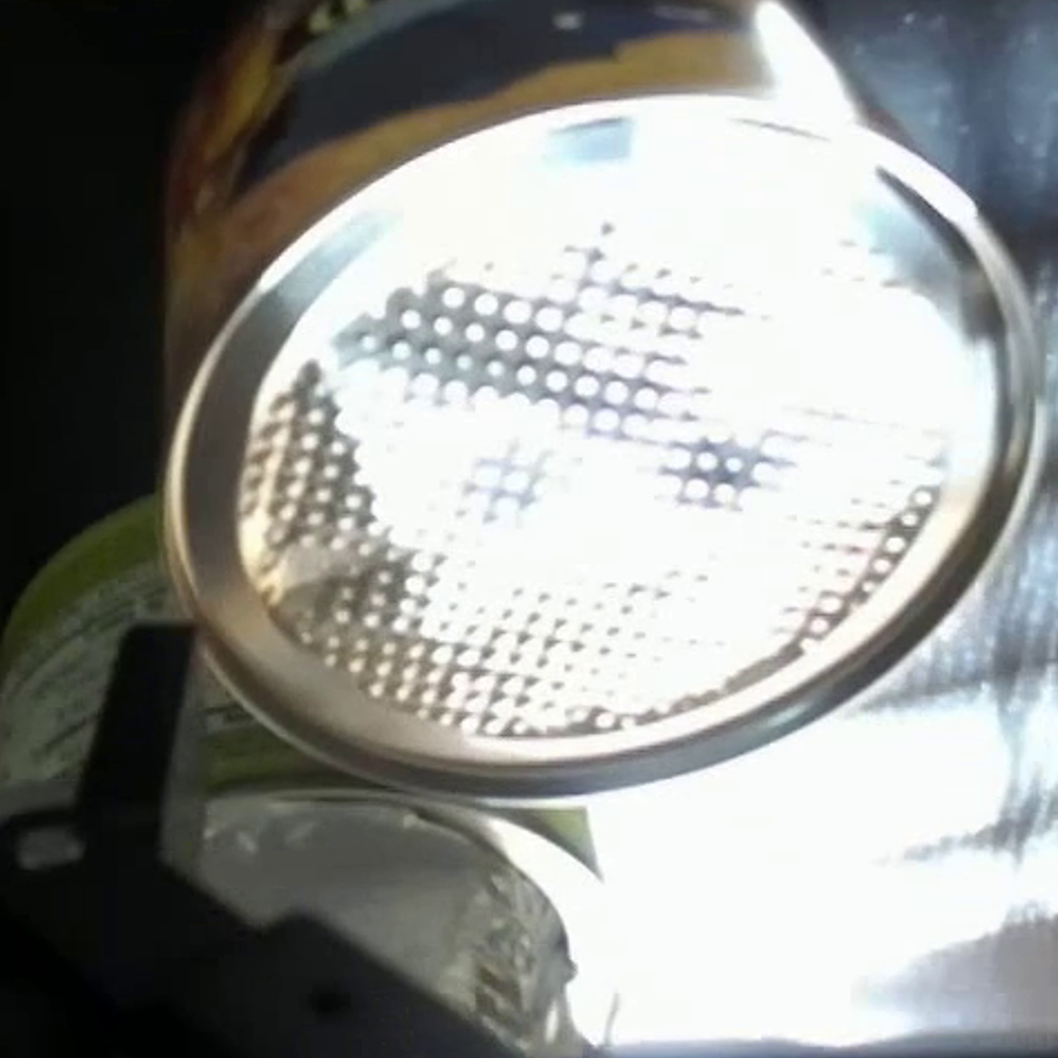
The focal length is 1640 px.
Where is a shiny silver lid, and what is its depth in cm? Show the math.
Position in the image: (606, 434)
Edge pixels: (185, 589), (1024, 298)
Apparent span = sqrt((1024 - 185)^2 + (589 - 298)^2) = 888 px
Real span ≈ 8.3 cm
Depth = focal length * real span / apparent span = 1640 * 8.3 / 888 = 15.3 cm
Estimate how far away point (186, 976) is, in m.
0.094
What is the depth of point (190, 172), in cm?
17.5
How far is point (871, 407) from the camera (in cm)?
15.4
